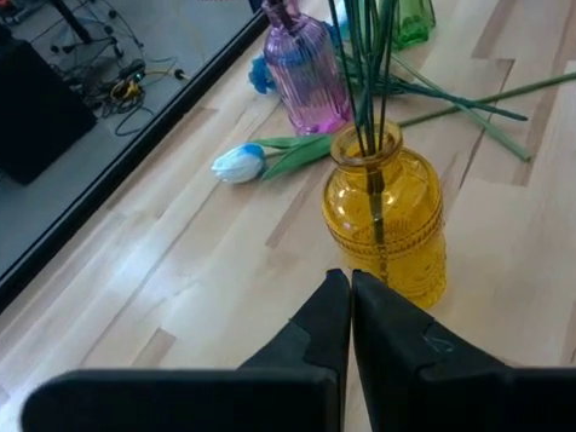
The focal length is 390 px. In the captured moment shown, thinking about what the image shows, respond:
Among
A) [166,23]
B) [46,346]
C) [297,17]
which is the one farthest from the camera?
[166,23]

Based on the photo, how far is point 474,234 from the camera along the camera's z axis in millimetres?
267

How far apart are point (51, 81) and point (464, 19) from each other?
2608 millimetres

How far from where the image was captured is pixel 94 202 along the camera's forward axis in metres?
0.456

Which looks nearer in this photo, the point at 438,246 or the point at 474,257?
the point at 438,246

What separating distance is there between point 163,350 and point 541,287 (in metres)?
0.268

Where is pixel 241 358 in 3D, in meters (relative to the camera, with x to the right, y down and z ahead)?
(-0.032, 0.100, 0.276)

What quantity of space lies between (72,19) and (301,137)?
11.982 feet

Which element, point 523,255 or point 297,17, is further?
point 297,17

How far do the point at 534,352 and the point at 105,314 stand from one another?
0.329 m

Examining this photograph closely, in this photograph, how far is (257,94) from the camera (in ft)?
1.591

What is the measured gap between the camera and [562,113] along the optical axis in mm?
303

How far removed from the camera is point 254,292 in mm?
307

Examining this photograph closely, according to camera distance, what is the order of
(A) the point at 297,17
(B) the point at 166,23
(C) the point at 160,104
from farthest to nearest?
1. (B) the point at 166,23
2. (C) the point at 160,104
3. (A) the point at 297,17

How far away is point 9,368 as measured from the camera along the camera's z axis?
0.353m

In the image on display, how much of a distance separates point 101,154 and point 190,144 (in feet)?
7.087

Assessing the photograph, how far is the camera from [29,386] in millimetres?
331

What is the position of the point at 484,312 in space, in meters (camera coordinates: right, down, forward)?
(0.122, 0.060, 0.233)

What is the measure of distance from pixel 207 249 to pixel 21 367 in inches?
7.37

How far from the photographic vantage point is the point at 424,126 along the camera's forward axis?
13.74 inches

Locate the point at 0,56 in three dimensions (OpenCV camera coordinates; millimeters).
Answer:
(-1563, -871, 2235)

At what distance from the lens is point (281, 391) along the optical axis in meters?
0.035

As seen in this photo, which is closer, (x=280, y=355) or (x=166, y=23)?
(x=280, y=355)
